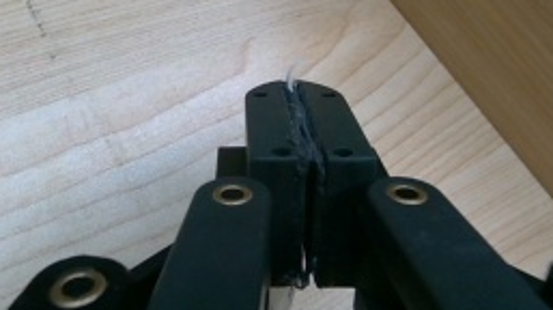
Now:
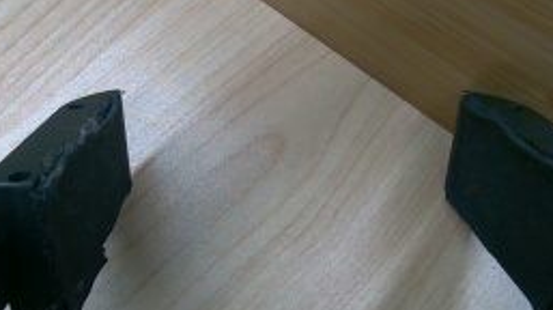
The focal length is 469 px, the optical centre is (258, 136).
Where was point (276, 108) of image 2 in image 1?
[545, 262]
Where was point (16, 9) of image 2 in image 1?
[384, 128]
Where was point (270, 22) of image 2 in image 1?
[541, 199]
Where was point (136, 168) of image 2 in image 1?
hidden
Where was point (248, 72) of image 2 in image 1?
[529, 230]
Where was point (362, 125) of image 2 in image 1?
out of view
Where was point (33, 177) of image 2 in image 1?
on the gripper
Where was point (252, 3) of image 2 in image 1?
[531, 180]
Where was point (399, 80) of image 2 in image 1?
out of view
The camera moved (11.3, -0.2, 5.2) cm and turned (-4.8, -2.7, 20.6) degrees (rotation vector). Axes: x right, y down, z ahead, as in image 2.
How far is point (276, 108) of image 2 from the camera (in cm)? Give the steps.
Match in image 1: (545, 262)
Lens distortion: small
Corrected for the turn = (545, 262) rotated by (4.8, 2.7, -20.6) degrees = (593, 110)
Disparity in x = 593 - 276 = 317 px
Pixels from centre = 593 - 258 = 335 px
Depth = (focal length * move right - pixels from centre * move ahead) / disparity = (469 * 11.3 - 335 * 5.2) / 317 = (5299.7 - 1742) / 317 = 3557.7 / 317 = 11.2 cm
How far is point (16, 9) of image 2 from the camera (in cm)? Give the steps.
Match in image 1: (384, 128)
Lens distortion: small
Corrected for the turn = (384, 128) rotated by (4.8, 2.7, -20.6) degrees = (391, 40)
Disparity in x = 391 - 16 = 375 px
Pixels from centre = 391 - 258 = 133 px
Depth = (focal length * move right - pixels from centre * move ahead) / disparity = (469 * 11.3 - 133 * 5.2) / 375 = (5299.7 - 691.6) / 375 = 4608.1 / 375 = 12.3 cm
